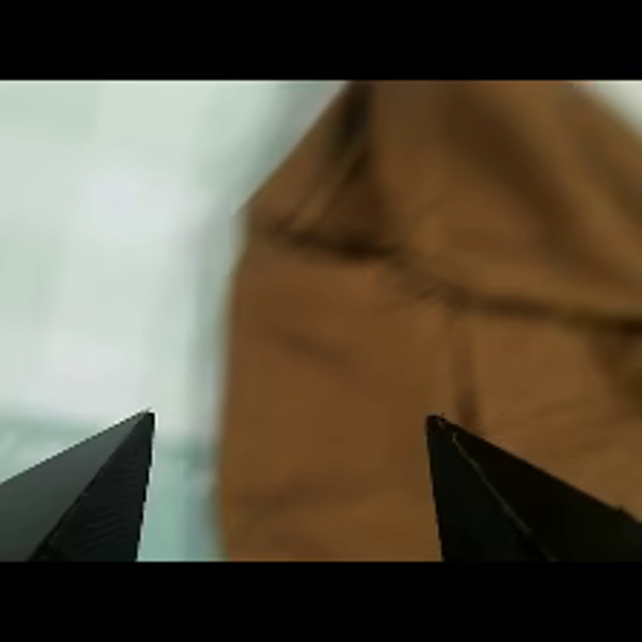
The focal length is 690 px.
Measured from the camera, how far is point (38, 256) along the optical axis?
0.27 m

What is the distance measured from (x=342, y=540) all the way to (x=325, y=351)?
3.72 inches

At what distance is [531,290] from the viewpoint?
344 mm

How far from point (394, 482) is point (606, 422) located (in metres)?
0.13

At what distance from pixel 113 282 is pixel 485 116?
0.18 metres

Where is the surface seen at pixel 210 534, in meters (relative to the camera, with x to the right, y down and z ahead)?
(-0.040, 0.091, 0.310)

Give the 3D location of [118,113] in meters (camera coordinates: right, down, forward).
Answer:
(-0.072, -0.087, 0.274)

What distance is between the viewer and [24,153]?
26.5cm

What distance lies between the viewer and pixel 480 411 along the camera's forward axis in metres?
0.35

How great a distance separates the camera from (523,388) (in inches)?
13.97

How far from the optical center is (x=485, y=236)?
1.098 feet

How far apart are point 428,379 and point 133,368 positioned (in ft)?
0.46

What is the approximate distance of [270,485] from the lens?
1.040 feet

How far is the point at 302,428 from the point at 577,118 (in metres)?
0.20

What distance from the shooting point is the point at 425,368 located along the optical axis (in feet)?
1.10

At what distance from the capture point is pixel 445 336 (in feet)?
1.10

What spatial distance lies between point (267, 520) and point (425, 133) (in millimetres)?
193

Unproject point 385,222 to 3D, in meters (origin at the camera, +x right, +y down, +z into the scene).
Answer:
(0.039, -0.050, 0.315)
